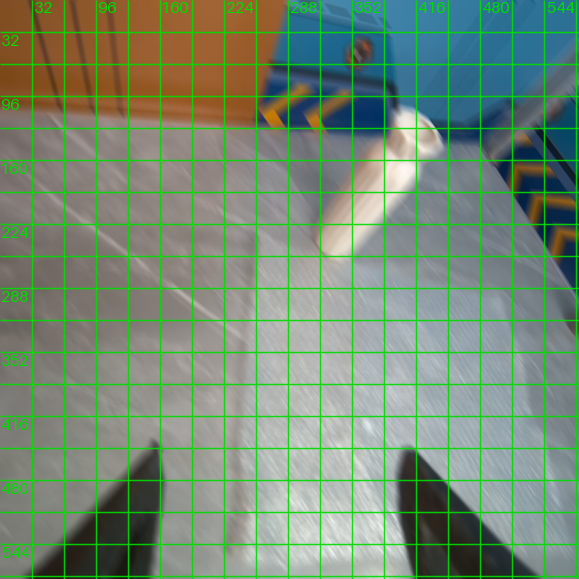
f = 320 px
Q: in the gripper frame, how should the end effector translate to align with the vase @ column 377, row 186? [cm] 9.6 cm right, 2.2 cm up
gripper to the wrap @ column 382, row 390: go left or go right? right
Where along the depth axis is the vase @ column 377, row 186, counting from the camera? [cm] about 33.8 cm
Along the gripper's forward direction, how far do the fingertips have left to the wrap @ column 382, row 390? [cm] about 22.5 cm
